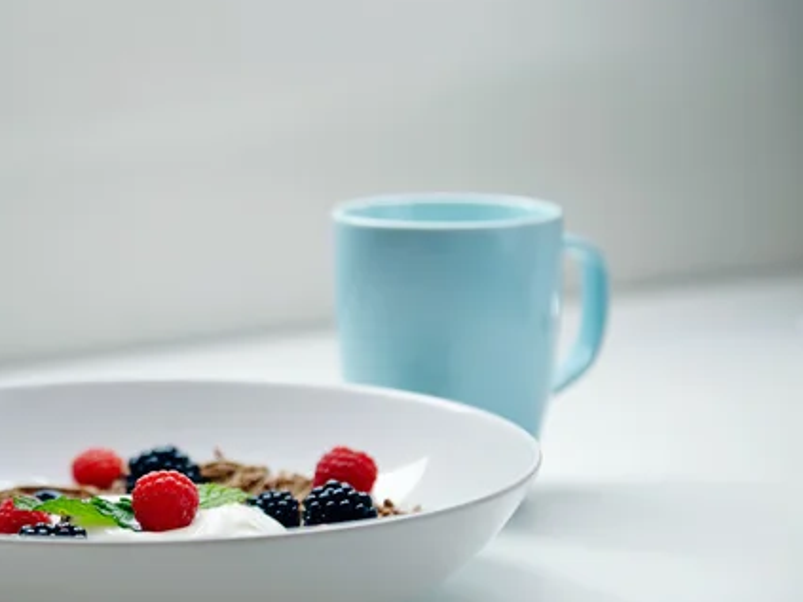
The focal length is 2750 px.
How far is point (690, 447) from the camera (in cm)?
102.8
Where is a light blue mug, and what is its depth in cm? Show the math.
Location: (464, 299)
Edge pixels: (336, 263), (600, 338)
Size in the image = sqrt((600 - 336)**2 + (338 - 263)**2) = 274 px
Physical size ~ 9.4 cm
Depth = focal length * physical size / size in the image = 2750 * 9.4 / 274 = 94.3 cm
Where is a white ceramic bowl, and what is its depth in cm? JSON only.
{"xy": [145, 574], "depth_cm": 72.2}
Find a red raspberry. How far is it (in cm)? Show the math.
Location: (164, 500)
Edge pixels: (131, 506), (196, 496)
Size in the image = sqrt((196 - 131)**2 + (506 - 496)**2) = 66 px
Physical size ~ 1.9 cm
Depth = focal length * physical size / size in the image = 2750 * 1.9 / 66 = 79.2 cm
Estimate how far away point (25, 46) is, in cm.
121.9
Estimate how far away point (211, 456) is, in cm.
95.3
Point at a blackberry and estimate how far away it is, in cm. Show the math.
Location: (162, 464)
Edge pixels: (128, 466), (196, 464)
Size in the image = sqrt((196 - 128)**2 + (466 - 464)**2) = 68 px
Physical size ~ 2.3 cm
Depth = focal length * physical size / size in the image = 2750 * 2.3 / 68 = 93.0 cm
